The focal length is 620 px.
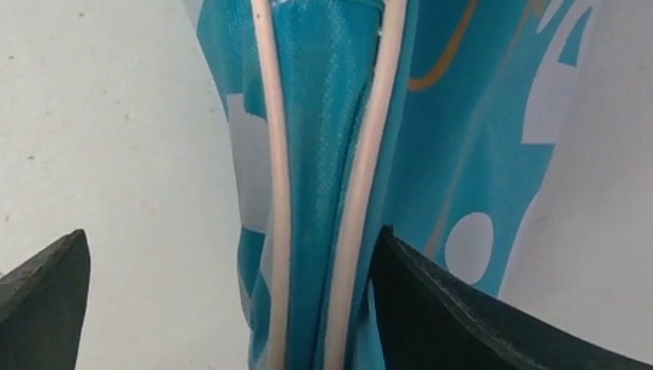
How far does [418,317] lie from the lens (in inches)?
4.54

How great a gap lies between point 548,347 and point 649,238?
28.2 centimetres

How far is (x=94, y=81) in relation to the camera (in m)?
0.247

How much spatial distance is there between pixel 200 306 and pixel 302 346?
169 mm

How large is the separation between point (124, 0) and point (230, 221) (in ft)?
0.343

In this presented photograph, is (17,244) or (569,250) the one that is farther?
(569,250)

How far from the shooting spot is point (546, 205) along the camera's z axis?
0.319 meters

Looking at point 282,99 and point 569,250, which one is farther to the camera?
point 569,250

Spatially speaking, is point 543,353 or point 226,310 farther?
point 226,310

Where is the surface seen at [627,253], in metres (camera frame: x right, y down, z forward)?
(0.150, 0.034, 0.336)

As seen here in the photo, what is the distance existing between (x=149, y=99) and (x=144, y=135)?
0.051 ft

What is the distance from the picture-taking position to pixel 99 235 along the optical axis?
25.6 cm

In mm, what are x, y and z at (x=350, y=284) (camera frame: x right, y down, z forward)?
(4, 17, 110)

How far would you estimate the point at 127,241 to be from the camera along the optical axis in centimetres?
26.0

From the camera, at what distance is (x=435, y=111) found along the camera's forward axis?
0.154 meters

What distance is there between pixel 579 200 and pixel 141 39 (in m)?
0.223

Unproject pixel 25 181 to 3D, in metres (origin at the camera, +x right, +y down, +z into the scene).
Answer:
(-0.126, -0.001, 0.244)

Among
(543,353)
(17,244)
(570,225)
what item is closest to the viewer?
(543,353)

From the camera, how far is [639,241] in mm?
337

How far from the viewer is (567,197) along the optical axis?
32.2 cm

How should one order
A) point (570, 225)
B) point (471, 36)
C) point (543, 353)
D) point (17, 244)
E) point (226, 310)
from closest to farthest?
point (543, 353) < point (471, 36) < point (17, 244) < point (226, 310) < point (570, 225)

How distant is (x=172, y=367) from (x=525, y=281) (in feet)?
0.577

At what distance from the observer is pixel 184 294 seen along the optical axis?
0.270 m
